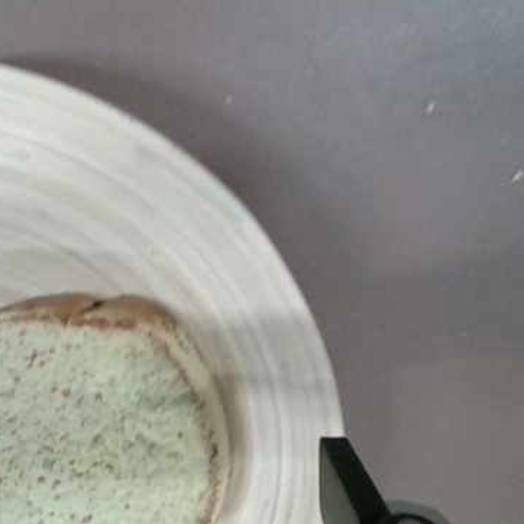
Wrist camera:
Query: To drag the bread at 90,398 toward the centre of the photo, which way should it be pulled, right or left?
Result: right
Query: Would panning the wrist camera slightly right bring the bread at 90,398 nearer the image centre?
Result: no
